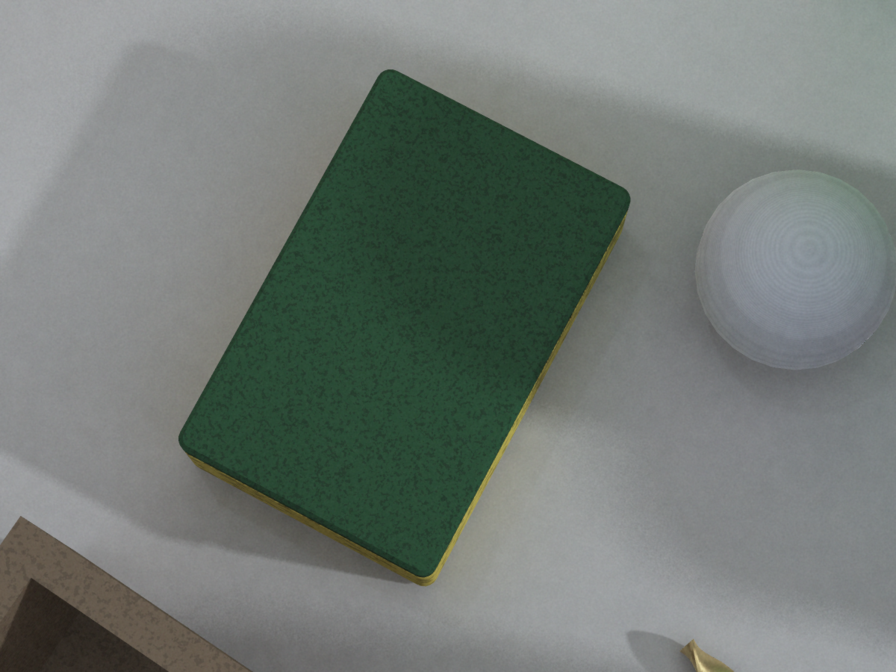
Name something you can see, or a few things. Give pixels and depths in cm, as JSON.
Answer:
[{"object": "sponge", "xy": [405, 326], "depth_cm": 54.8}]

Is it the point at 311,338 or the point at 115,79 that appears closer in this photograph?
the point at 311,338

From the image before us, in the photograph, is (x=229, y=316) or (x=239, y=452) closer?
(x=239, y=452)

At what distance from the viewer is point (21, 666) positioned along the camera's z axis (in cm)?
54.0

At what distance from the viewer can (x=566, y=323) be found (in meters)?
0.549

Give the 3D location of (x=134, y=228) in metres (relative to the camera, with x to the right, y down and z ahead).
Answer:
(-0.070, -0.024, 0.582)

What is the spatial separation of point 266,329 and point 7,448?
69 millimetres

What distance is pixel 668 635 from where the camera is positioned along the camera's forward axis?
56.6 cm

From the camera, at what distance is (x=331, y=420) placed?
544 mm

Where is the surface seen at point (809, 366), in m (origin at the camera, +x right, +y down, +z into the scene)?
(0.077, 0.006, 0.554)

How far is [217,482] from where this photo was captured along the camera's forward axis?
572 mm

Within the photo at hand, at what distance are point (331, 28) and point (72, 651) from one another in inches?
5.93

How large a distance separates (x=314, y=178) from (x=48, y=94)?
0.063m

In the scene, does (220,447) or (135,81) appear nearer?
(220,447)

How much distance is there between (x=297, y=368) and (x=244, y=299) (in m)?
0.039

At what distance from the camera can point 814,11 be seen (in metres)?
0.591

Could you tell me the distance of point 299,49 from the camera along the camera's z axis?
23.21 inches

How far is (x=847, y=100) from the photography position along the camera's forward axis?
58.7 centimetres
